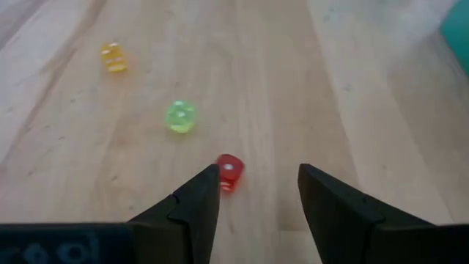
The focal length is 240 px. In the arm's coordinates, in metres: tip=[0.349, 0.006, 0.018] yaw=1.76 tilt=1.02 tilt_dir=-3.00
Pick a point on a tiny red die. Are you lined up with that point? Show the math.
Tiny red die: at (231, 176)
Where the gripper would land, going straight down: (253, 188)
Gap right in the picture ~ -0.012 m
Gap up in the picture ~ 0.002 m
Picture right, in the arm's axes = (cos(yaw), sin(yaw)) = (cos(1.76), sin(1.76)) = (-0.188, 0.982)
Picture up, in the arm's axes = (-sin(yaw), cos(yaw)) = (-0.982, -0.188)
Move = gap right * picture right + gap up * picture up = -0.012 * (-0.188, 0.982) + 0.002 * (-0.982, -0.188) = (0.000, -0.012) m
Goal = tip + move = (0.349, 0.006) + (0.000, -0.012) = (0.349, -0.006) m
Distance to move = sqrt(0.000**2 + (-0.012)**2) = 0.012 m
Lined up (within 0.02 m)? 0.012 < 0.02, so yes
